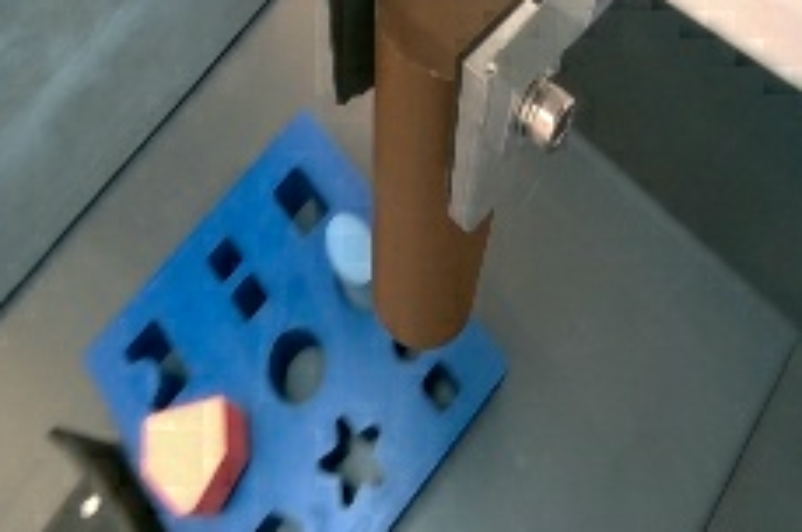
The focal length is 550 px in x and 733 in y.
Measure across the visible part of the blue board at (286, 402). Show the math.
Actual size ~ 23.1 cm
Edge pixels: (151, 282), (402, 506)
Apparent size = sqrt((402 - 151)**2 + (506 - 282)**2) = 336 px
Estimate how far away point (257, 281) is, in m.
0.43
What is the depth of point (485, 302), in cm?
45.0
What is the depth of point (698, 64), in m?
0.37
